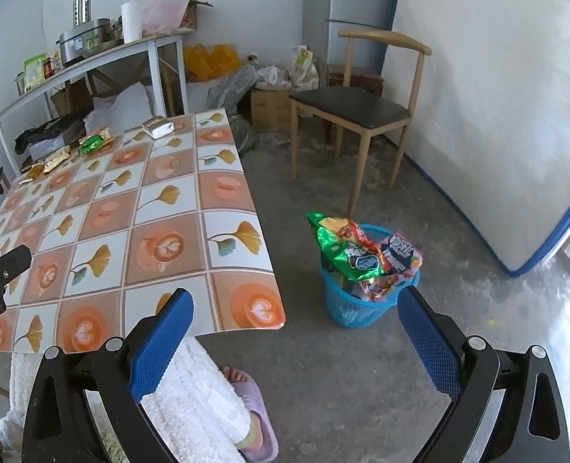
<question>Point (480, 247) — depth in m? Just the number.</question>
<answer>0.886</answer>
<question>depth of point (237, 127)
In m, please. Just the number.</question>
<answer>1.279</answer>
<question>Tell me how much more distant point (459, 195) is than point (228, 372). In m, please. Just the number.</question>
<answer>0.436</answer>
